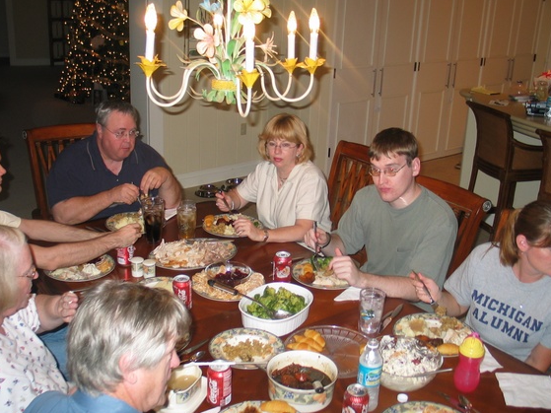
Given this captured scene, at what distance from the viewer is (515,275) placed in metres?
1.95

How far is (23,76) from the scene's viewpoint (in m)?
11.0

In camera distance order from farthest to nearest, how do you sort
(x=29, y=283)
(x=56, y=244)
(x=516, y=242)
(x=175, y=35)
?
(x=175, y=35) → (x=56, y=244) → (x=516, y=242) → (x=29, y=283)

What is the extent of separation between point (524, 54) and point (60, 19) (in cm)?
918

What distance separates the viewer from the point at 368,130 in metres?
5.98

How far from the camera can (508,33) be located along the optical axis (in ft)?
23.5

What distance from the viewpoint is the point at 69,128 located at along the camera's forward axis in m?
3.05

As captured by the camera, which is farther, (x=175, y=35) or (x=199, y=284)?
(x=175, y=35)

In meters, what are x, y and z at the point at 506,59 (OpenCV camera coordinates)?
(2.98, -1.90, 7.30)

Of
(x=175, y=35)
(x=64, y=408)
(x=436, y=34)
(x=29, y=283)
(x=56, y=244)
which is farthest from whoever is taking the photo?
(x=436, y=34)

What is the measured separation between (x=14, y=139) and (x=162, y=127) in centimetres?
283

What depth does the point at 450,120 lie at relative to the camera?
6.85 m

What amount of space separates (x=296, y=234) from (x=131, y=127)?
989mm

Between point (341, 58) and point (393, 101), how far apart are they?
1003 millimetres

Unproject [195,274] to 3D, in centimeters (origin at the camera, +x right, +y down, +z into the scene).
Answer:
(-31, 26, 214)

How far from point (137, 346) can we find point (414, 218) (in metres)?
1.39

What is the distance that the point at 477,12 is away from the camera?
260 inches

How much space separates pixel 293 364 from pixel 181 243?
95 centimetres

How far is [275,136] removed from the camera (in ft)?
8.59

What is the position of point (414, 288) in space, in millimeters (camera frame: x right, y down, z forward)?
(497, 293, 2019)

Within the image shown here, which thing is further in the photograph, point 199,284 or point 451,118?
point 451,118

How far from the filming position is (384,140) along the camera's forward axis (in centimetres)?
218

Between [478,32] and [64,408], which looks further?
[478,32]
